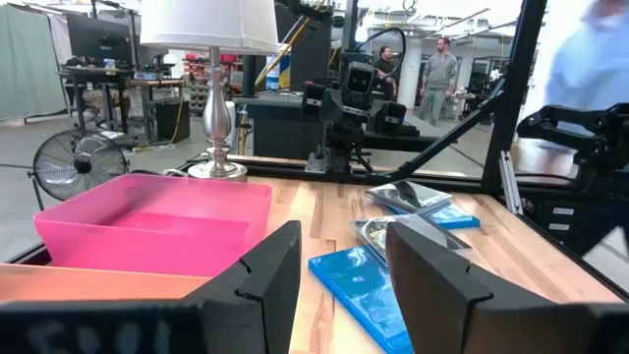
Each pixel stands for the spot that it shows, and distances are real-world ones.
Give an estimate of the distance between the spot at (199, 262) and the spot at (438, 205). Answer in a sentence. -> It's about 434 millimeters.
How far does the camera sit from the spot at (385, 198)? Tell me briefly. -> Somewhere near 608 millimeters.
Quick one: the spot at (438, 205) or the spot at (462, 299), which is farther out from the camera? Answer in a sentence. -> The spot at (438, 205) is farther.
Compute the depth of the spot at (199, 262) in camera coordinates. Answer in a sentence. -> I'd estimate 380 millimeters.
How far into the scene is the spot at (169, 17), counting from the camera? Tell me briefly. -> 531 millimeters from the camera.
